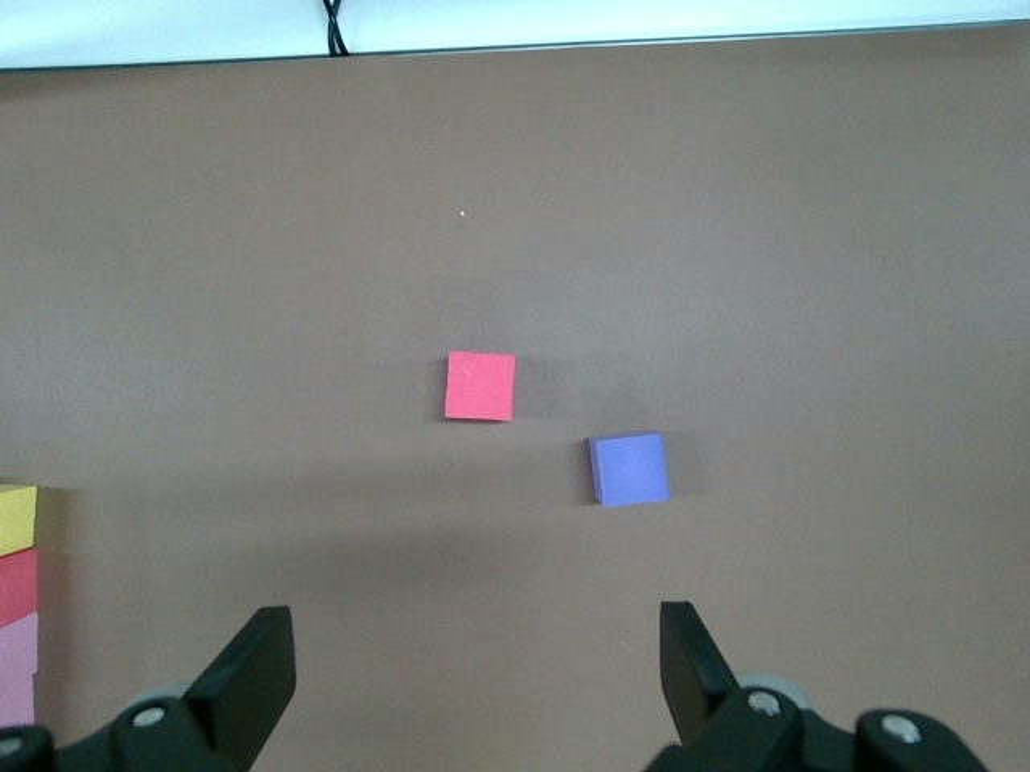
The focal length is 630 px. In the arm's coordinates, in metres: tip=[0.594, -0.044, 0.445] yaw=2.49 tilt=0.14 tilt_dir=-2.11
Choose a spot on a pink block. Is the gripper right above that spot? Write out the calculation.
Pink block: pixel (480, 378)
Going straight down, the gripper lands at: (511, 458)
Gap right in the image ≈ -0.025 m
Gap up in the image ≈ 0.077 m
Image right, in the arm's axes = (cos(yaw), sin(yaw)) = (cos(2.49), sin(2.49)) = (-0.795, 0.606)
Image up, in the arm's axes = (-sin(yaw), cos(yaw)) = (-0.606, -0.795)
Move = gap right * image right + gap up * image up = -0.025 * (-0.795, 0.606) + 0.077 * (-0.606, -0.795) = (-0.027, -0.076) m
New position = tip + move = (0.594, -0.044) + (-0.027, -0.076) = (0.567, -0.120) m
Length of the move = sqrt((-0.027)^2 + (-0.076)^2) = 0.081 m
Lined up (within 0.02 m)? 0.081 >= 0.02, so no
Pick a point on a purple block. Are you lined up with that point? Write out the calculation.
Purple block: pixel (628, 462)
Going straight down, the gripper lands at: (511, 458)
Gap right in the image ≈ 0.106 m
Gap up in the image ≈ 0.000 m
Image right, in the arm's axes = (cos(yaw), sin(yaw)) = (cos(2.49), sin(2.49)) = (-0.795, 0.606)
Image up, in the arm's axes = (-sin(yaw), cos(yaw)) = (-0.606, -0.795)
Move = gap right * image right + gap up * image up = 0.106 * (-0.795, 0.606) + 0.000 * (-0.606, -0.795) = (-0.084, 0.064) m
New position = tip + move = (0.594, -0.044) + (-0.084, 0.064) = (0.510, 0.020) m
Length of the move = sqrt((-0.084)^2 + 0.064^2) = 0.106 m
Lined up (within 0.02 m)? 0.106 >= 0.02, so no
